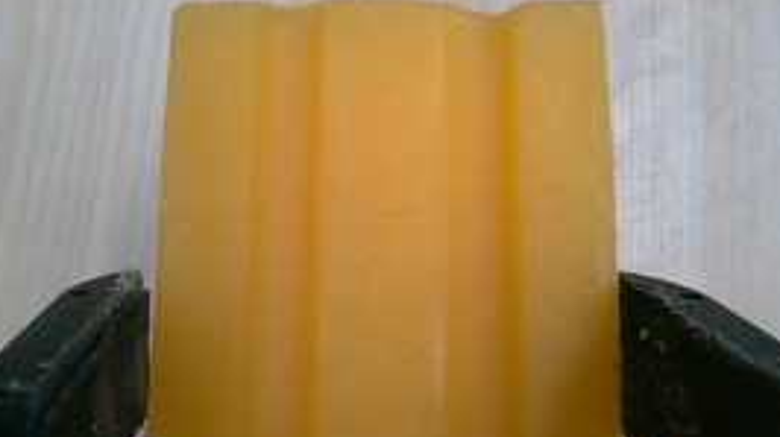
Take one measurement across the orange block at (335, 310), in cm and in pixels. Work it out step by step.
Real size: about 6.0 cm
Endpoints: (156, 310), (617, 310)
Size in pixels = 617 - 156 = 461 px
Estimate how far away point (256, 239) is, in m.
0.099
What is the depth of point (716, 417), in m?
0.073
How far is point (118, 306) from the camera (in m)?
0.084
